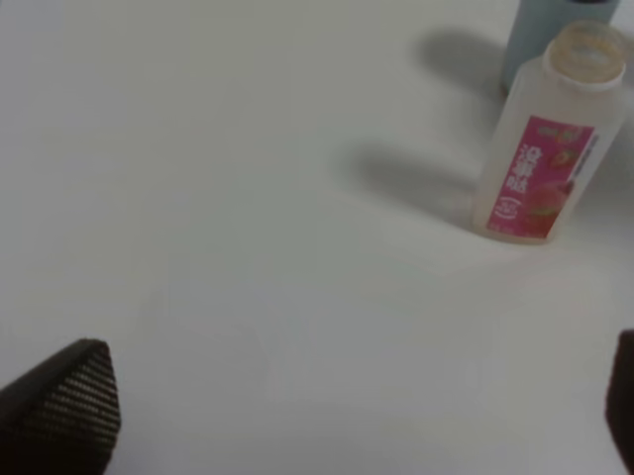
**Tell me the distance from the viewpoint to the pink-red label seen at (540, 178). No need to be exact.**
14 in

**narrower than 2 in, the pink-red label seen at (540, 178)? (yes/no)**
Yes

